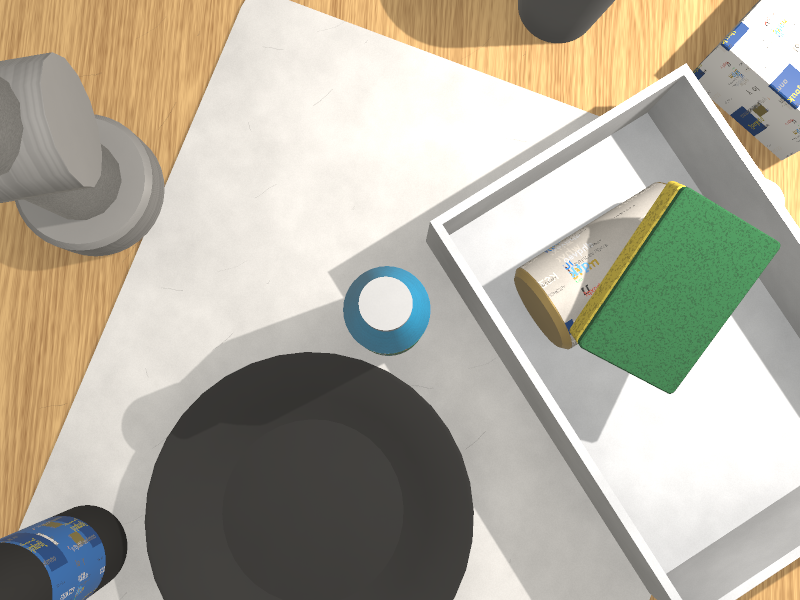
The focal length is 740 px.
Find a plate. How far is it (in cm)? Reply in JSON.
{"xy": [309, 489], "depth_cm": 52.9}
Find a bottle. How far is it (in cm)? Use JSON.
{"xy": [387, 310], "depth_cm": 40.8}
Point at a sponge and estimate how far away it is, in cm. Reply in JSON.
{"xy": [673, 287], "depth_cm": 45.0}
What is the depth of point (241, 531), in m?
0.527
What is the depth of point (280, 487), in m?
0.530
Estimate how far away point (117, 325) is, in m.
0.544
